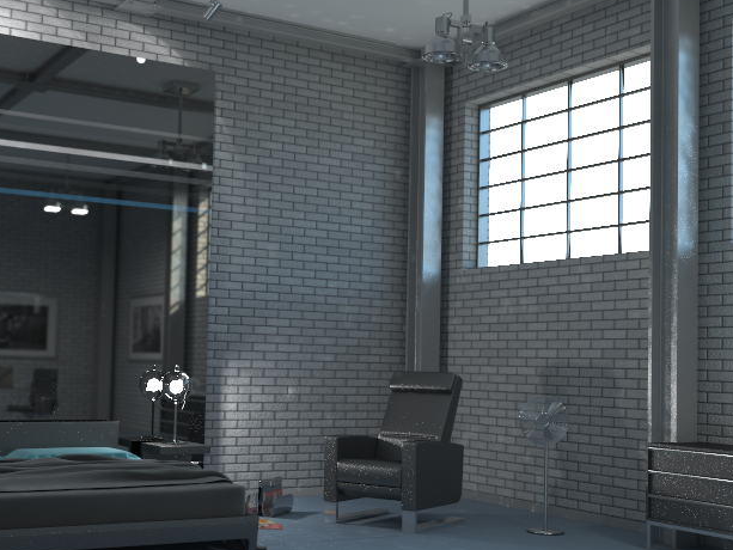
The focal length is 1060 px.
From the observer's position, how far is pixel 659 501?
683cm

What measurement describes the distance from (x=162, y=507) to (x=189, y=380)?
2.34m

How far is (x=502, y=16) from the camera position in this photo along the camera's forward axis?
8.79m

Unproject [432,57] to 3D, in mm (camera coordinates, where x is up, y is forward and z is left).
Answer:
(1415, 7014, -425)

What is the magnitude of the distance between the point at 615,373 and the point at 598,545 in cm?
144

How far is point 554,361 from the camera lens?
845 centimetres

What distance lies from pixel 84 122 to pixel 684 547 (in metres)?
5.24

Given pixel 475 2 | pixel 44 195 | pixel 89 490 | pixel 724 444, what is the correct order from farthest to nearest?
1. pixel 475 2
2. pixel 44 195
3. pixel 724 444
4. pixel 89 490

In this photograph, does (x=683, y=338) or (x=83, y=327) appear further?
(x=83, y=327)

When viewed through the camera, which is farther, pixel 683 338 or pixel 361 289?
pixel 361 289

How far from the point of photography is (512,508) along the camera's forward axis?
8.66m

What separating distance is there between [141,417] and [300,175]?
100 inches

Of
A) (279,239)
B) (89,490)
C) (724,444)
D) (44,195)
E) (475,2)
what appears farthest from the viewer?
(279,239)

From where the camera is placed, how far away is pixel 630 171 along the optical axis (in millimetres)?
8195

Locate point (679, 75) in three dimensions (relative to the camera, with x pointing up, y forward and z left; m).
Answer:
(1.32, 7.24, -2.07)

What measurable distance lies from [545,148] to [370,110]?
1658 mm

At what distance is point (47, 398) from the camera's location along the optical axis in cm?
771

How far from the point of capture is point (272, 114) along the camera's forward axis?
9.08 meters

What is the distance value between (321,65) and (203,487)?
464 cm

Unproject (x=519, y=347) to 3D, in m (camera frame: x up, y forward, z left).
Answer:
(-0.60, 8.80, -1.25)

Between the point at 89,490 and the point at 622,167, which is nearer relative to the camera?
the point at 89,490

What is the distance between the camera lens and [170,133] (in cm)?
839

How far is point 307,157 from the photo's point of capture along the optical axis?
30.4ft
